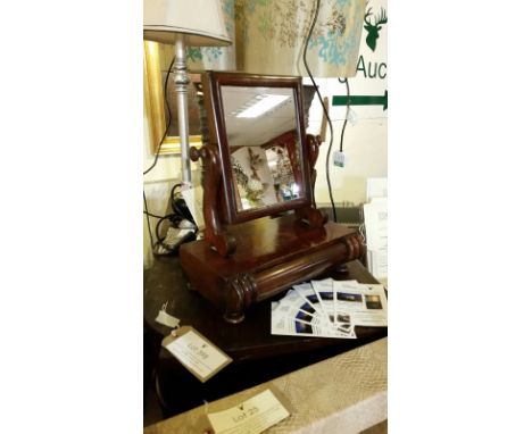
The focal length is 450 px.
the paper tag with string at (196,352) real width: 0.07 m
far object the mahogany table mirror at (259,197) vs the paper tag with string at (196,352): the mahogany table mirror
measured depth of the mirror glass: 1.06 m
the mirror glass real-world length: 0.28 m
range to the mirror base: 0.95 m
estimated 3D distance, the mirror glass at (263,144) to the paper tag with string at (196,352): 0.49 m
